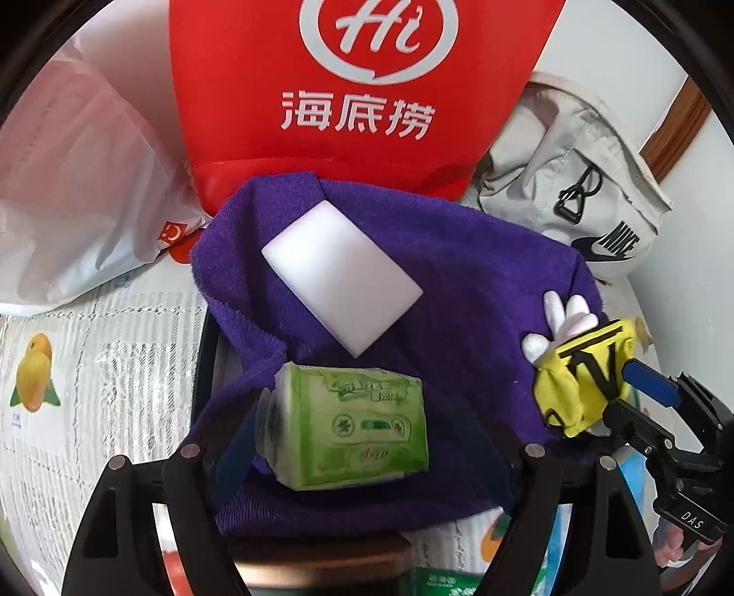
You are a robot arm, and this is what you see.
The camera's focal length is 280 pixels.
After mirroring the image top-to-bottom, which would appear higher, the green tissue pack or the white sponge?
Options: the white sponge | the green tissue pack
the green tissue pack
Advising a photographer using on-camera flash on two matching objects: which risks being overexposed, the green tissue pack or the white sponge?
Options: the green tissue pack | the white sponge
the green tissue pack
